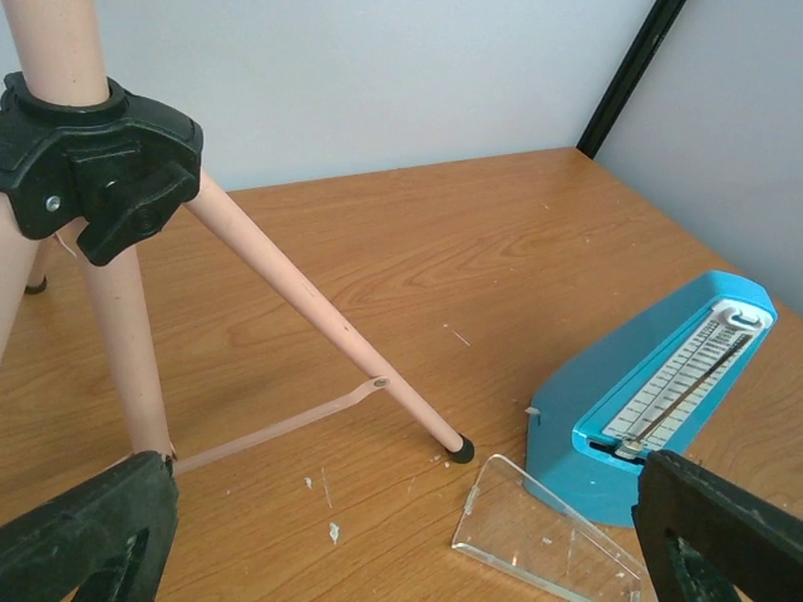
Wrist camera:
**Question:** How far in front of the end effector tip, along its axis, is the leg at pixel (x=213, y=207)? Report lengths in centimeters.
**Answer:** 9.2cm

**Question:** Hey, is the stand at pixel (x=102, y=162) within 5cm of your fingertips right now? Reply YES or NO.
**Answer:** NO

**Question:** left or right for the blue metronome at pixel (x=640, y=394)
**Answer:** Right

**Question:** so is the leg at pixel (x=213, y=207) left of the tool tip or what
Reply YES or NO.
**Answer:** YES

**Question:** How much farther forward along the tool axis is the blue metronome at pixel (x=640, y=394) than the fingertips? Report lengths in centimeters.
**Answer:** 18.3cm

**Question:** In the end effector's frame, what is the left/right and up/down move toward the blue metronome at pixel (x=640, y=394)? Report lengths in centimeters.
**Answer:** 14.9cm to the right and 10.9cm down

